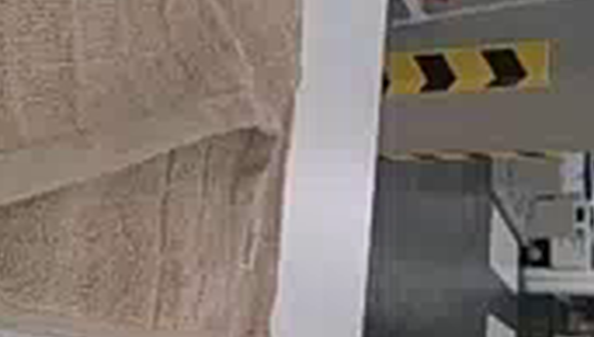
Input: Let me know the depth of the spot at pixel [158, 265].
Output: Around 30.7 cm
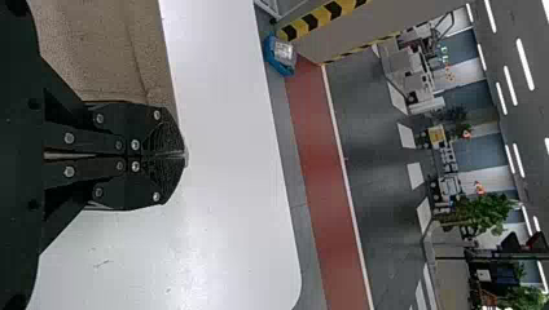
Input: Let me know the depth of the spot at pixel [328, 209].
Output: Around 248.1 cm
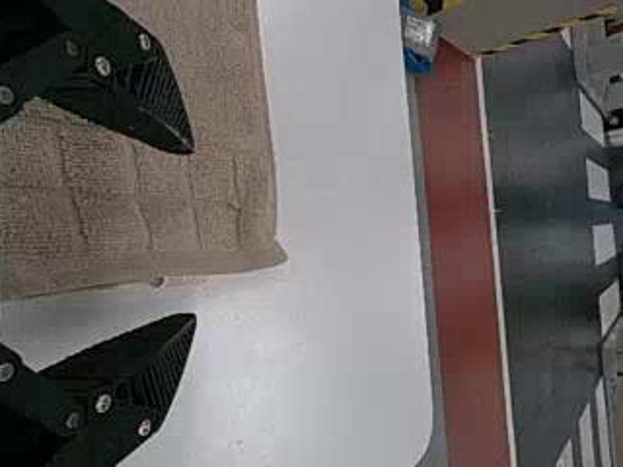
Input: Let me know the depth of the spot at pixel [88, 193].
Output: Around 20.1 cm
